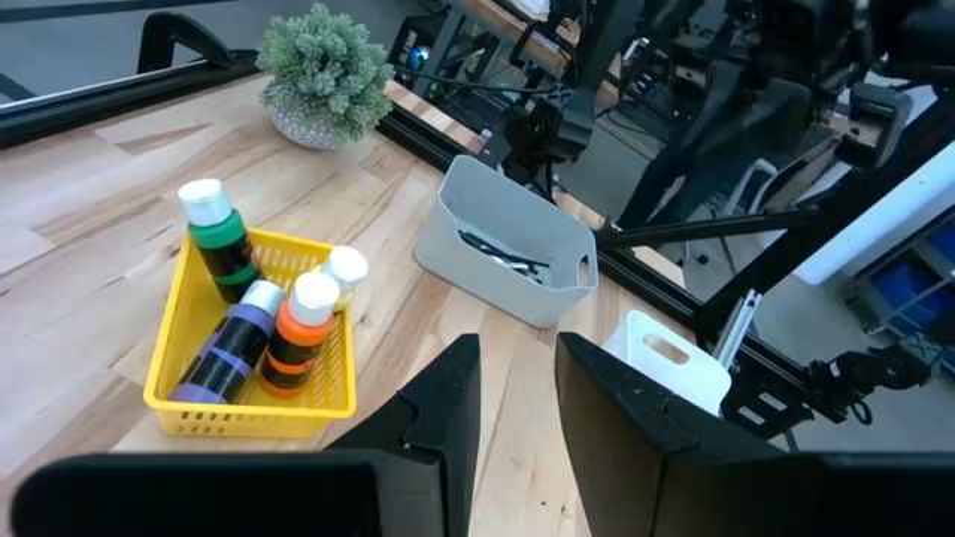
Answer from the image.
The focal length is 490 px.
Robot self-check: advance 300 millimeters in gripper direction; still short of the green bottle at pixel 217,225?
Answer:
no
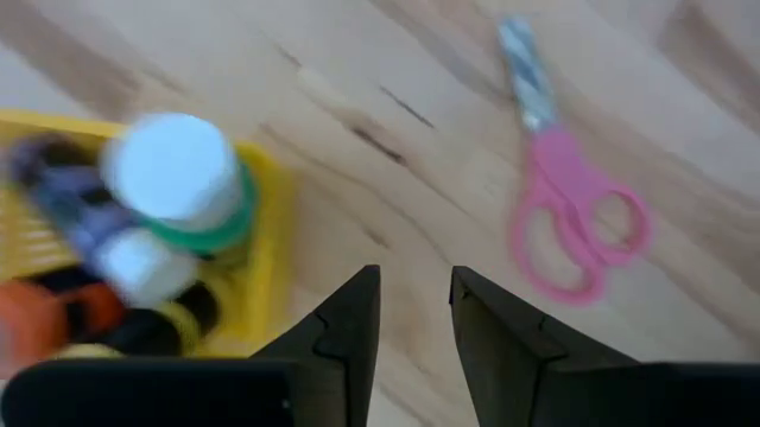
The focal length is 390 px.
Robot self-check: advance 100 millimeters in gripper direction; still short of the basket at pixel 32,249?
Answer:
no
